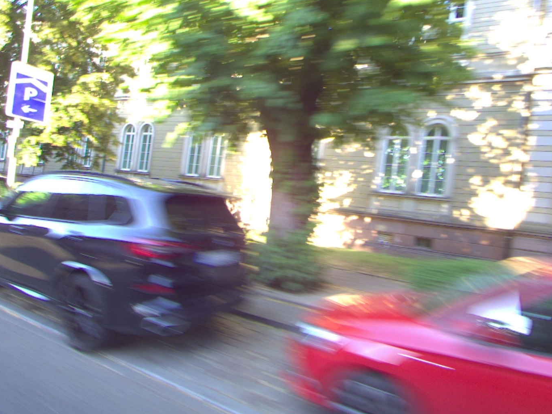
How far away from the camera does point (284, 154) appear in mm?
7566

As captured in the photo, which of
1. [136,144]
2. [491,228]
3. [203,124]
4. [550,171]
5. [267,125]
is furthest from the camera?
[136,144]

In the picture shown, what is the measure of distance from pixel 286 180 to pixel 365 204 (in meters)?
12.6

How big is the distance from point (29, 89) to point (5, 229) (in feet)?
28.0

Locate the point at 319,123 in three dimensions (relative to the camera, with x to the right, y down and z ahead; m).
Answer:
(0.66, -1.22, 6.11)

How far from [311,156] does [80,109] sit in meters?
10.6

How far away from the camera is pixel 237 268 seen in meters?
4.48

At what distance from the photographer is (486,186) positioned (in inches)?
670

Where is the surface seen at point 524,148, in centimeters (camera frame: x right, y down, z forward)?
(1017, -232, 1652)

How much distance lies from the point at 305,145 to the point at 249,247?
3.56 meters

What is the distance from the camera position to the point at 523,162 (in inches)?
649

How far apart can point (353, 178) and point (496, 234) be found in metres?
6.70

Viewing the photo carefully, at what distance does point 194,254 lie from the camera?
4.01m

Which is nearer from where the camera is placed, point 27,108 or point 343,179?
point 27,108

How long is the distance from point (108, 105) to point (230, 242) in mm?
12070

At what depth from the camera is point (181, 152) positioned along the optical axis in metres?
25.7

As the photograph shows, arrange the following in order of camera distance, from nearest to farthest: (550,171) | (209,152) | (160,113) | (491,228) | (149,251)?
(149,251), (160,113), (550,171), (491,228), (209,152)

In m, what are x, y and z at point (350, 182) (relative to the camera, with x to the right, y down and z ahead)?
(3.70, -1.19, 19.99)

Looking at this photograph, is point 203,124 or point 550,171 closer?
point 203,124

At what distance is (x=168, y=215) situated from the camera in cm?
423

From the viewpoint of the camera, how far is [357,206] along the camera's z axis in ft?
64.5

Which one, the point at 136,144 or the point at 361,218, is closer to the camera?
the point at 361,218

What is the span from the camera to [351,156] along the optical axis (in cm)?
2008
